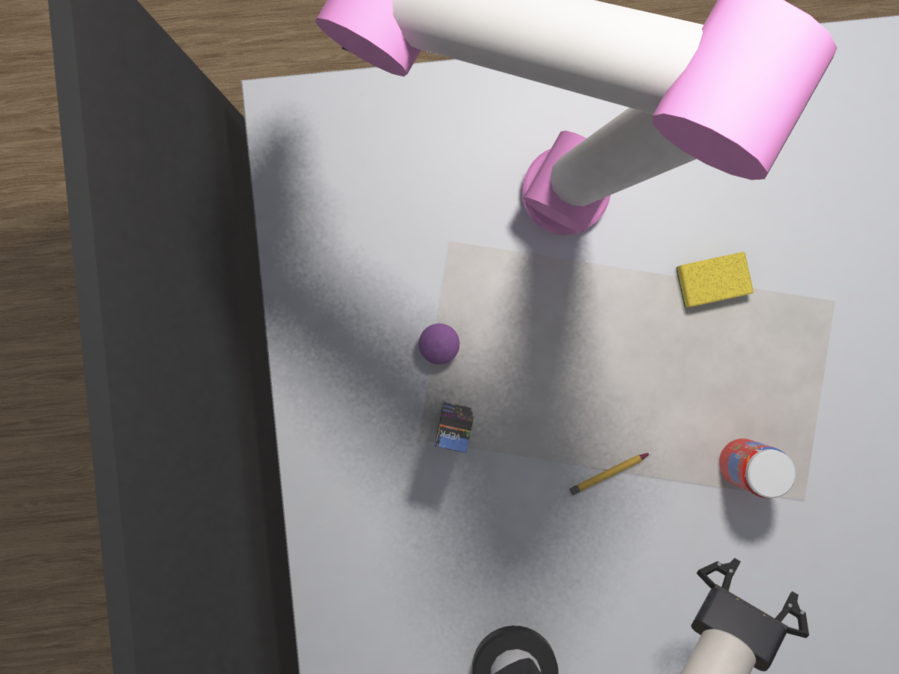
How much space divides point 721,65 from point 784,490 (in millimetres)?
790

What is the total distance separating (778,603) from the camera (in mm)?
1563

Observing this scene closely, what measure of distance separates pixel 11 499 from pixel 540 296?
1.24 metres

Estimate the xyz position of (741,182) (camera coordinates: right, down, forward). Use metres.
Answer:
(0.409, -0.217, 1.565)

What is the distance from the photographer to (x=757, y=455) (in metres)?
1.41

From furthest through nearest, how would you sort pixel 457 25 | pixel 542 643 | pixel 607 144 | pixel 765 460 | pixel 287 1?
1. pixel 287 1
2. pixel 542 643
3. pixel 765 460
4. pixel 607 144
5. pixel 457 25

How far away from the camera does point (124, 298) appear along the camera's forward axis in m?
1.06

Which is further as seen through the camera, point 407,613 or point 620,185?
point 407,613

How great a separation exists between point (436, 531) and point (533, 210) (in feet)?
1.53

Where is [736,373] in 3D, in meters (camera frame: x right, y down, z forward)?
(0.402, 0.051, 1.562)

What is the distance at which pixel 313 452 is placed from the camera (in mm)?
1564

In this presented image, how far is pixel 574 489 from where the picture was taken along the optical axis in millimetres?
1551

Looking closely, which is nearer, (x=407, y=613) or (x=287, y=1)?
(x=407, y=613)

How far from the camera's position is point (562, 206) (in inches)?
55.89

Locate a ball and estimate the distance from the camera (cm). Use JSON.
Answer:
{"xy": [439, 344], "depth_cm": 150.5}

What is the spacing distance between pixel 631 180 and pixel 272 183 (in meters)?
0.63

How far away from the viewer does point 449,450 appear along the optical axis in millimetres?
1564

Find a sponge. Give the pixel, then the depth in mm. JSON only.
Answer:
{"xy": [715, 279], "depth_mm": 1528}

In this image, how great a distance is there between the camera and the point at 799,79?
763 millimetres
